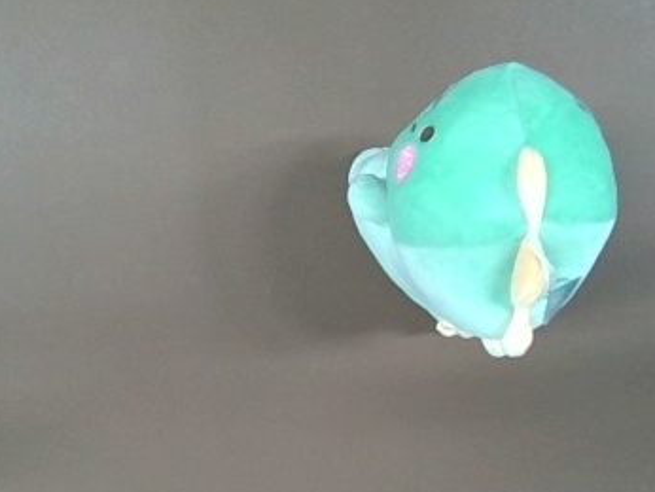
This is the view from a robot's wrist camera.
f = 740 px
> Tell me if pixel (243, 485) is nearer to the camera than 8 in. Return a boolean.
False
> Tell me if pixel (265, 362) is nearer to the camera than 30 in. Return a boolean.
True
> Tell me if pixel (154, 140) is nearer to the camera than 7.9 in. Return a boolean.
False
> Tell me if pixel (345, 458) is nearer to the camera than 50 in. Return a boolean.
True
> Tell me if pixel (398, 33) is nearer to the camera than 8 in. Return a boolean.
False
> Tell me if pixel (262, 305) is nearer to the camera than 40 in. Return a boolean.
True
